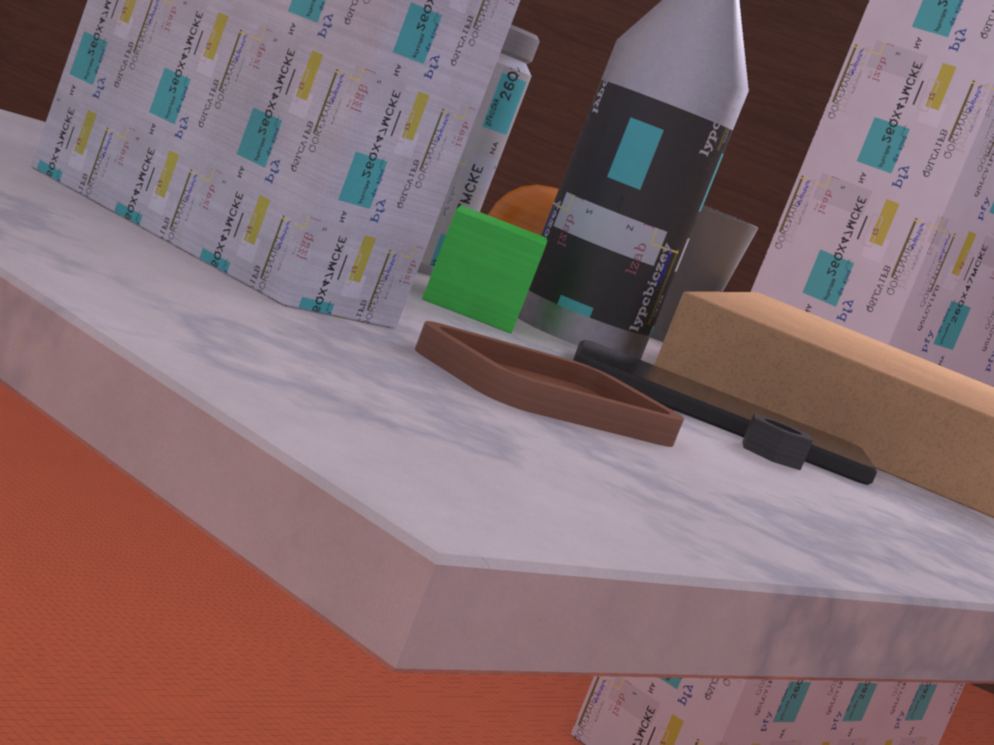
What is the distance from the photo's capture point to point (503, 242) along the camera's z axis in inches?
32.76

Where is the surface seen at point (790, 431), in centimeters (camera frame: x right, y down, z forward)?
(12.4, 2.5, 77.4)

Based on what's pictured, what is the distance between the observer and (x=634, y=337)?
2.952 feet

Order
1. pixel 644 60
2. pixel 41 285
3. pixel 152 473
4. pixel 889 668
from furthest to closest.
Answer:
pixel 644 60
pixel 889 668
pixel 41 285
pixel 152 473

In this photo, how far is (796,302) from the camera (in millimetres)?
2292

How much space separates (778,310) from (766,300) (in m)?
0.05

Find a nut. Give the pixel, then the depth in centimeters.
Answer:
[777,441], 75.4 centimeters

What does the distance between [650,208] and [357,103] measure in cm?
25.6

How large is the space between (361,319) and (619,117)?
23.5 centimetres

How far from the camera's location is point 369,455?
48.2 cm

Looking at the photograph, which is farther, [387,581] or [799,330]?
[799,330]

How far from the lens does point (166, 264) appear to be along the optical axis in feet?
2.17

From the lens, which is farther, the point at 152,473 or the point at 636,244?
the point at 636,244

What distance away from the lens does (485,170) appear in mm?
936

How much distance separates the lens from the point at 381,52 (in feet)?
2.15

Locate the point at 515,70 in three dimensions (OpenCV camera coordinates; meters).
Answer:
(0.009, -0.153, 0.923)

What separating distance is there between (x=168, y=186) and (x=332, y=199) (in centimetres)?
8.6

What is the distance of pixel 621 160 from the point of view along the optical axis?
0.88 meters

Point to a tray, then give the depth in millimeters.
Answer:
(543, 394), 647 millimeters
